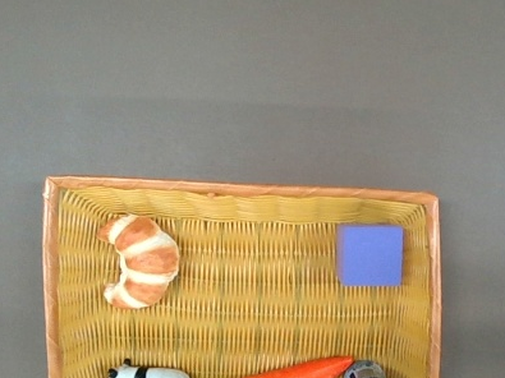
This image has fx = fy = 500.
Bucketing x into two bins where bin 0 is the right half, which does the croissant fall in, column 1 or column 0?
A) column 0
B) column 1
B)
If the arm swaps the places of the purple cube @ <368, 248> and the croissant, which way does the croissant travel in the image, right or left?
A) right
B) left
A)
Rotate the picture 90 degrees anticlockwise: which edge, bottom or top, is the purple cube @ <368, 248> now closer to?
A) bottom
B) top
B)
